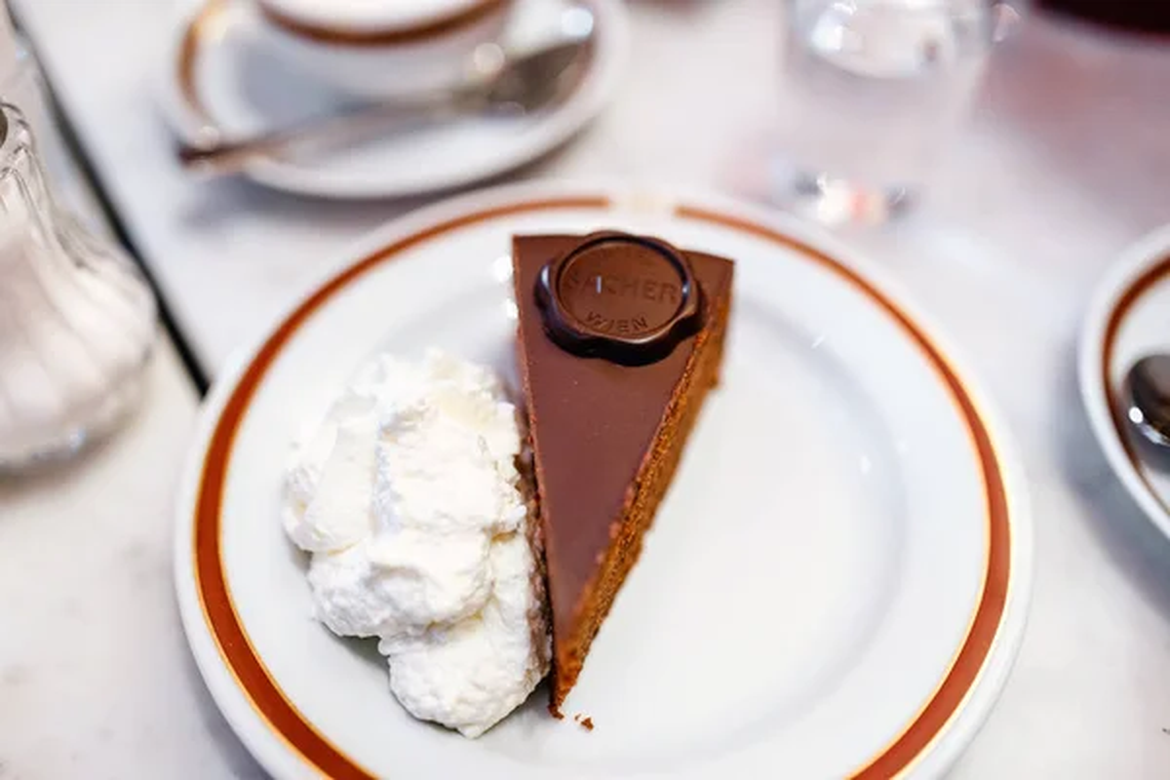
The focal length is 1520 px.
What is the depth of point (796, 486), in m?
0.369
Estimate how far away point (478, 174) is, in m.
0.423
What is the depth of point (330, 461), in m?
0.347
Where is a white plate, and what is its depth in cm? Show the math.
Position in the image: (738, 566)
Edges: (182, 507), (1030, 543)
Span in the image = √((1030 - 182)² + (543 - 507)²) = 849 px
Actual span ≈ 19.7 cm
Distance = focal length · actual span / span in the image = 1520 · 19.7 / 849 = 35.3 cm
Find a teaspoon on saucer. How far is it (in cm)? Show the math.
Position in the image: (385, 116)
Edges: (186, 166), (584, 57)
Span in the image = √((584 - 186)² + (166 - 57)²) = 413 px
Actual span ≈ 12.1 cm
Distance = focal length · actual span / span in the image = 1520 · 12.1 / 413 = 44.5 cm
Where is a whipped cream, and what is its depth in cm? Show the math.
Position in the image: (424, 535)
Edges: (377, 359), (478, 734)
Span in the image = √((478 - 377)² + (734 - 359)²) = 388 px
Actual span ≈ 8.5 cm
Distance = focal length · actual span / span in the image = 1520 · 8.5 / 388 = 33.3 cm
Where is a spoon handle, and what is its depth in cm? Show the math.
Position in the image: (320, 131)
Edges: (180, 162), (476, 100)
Span in the image = √((476 - 180)² + (162 - 100)²) = 302 px
Actual span ≈ 8.7 cm
Distance = focal length · actual span / span in the image = 1520 · 8.7 / 302 = 43.8 cm
